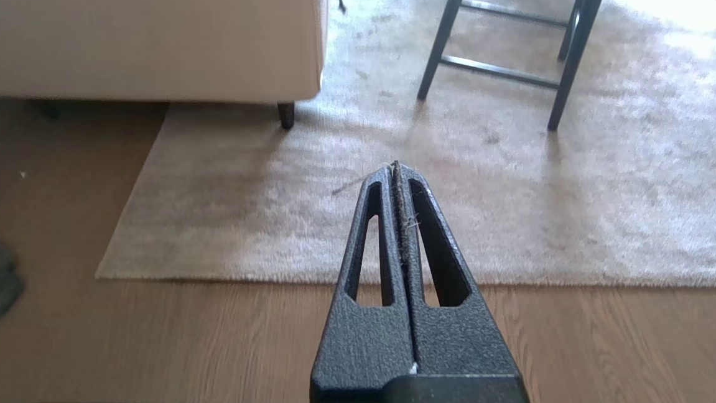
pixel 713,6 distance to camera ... 1.524 m
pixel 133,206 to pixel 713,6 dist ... 2.121 m
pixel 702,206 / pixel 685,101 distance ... 0.421 m
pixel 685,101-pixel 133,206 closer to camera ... pixel 133,206
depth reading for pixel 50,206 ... 0.909 m
